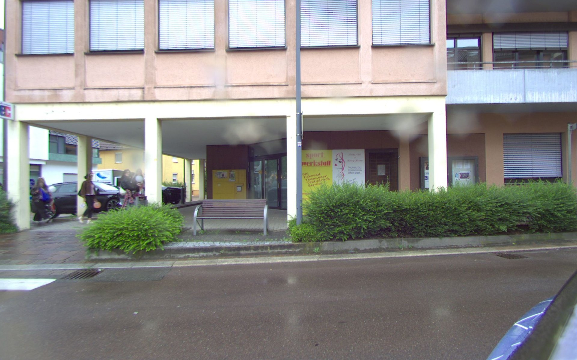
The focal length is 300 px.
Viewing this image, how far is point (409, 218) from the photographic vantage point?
22.0 feet

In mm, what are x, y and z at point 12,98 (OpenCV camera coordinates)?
(-7669, -2120, 8413)

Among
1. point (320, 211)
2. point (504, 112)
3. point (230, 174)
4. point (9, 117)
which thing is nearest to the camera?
point (320, 211)

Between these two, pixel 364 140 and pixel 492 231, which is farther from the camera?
pixel 364 140

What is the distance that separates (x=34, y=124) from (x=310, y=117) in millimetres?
8436

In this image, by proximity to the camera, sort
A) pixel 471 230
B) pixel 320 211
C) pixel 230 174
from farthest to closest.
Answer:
pixel 230 174 > pixel 471 230 > pixel 320 211

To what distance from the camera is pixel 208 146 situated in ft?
46.8

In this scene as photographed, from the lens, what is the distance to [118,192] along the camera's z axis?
29.5 feet

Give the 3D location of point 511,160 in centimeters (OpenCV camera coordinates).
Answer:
(818, -56, 1078)

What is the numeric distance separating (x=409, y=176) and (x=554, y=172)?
518 centimetres

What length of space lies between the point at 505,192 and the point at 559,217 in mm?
1499

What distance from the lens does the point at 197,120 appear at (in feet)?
29.5

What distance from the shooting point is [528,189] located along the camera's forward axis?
281 inches

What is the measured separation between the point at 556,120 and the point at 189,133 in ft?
43.3

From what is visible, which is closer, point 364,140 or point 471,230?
point 471,230

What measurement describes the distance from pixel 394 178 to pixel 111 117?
31.7ft

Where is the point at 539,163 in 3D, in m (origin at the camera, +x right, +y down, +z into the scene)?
(9.14, -0.44, 10.68)

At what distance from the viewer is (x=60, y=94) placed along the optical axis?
8375 millimetres

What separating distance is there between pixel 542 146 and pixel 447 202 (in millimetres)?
6968

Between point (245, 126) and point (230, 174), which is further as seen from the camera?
point (230, 174)

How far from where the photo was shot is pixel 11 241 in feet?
23.5

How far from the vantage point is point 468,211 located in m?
6.88

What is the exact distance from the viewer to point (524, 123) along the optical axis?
1059 cm
